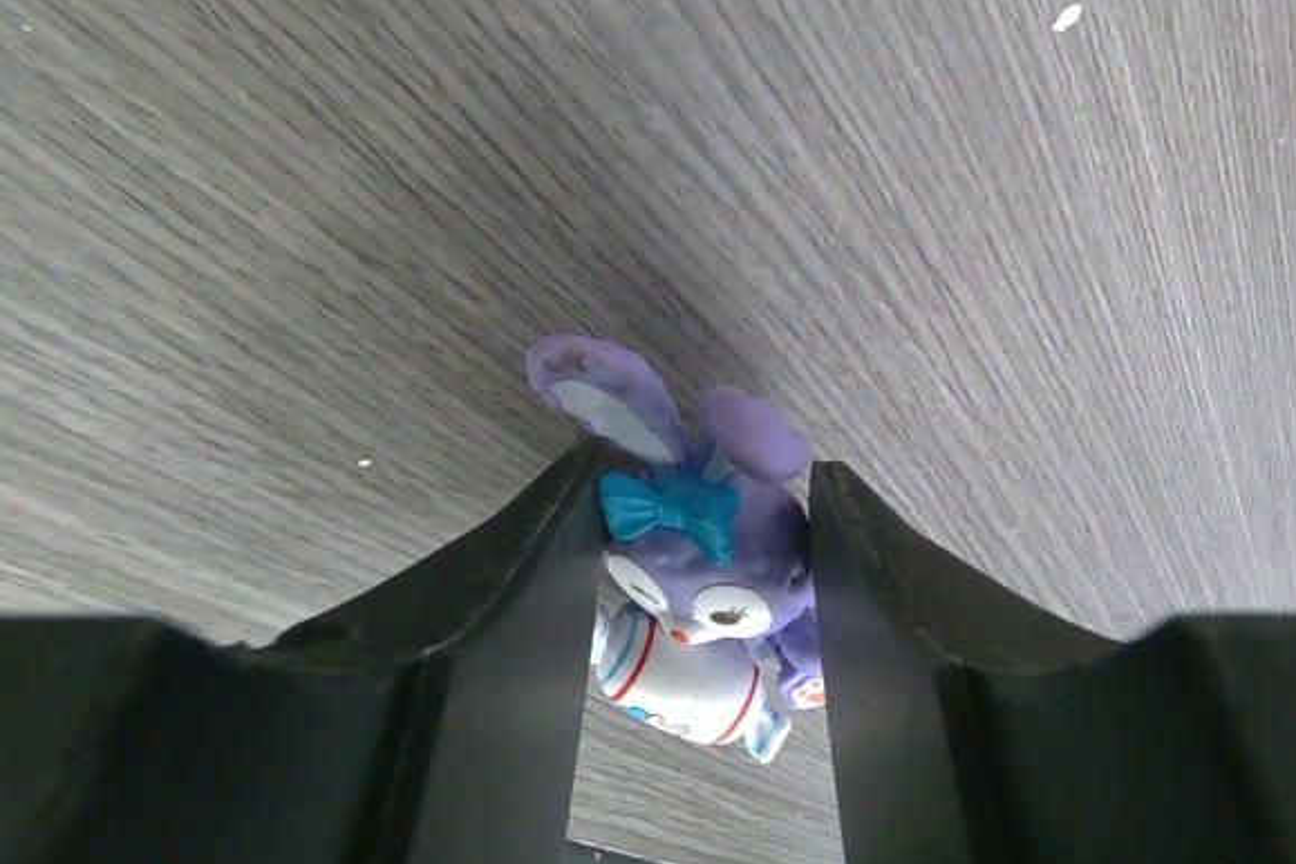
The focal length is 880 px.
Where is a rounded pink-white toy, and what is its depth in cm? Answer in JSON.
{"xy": [703, 695], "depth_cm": 14.2}
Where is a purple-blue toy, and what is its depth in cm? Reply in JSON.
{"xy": [708, 545], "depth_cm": 12.7}
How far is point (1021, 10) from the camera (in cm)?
14.1
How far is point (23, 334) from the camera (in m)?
0.10
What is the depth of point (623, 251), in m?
0.13
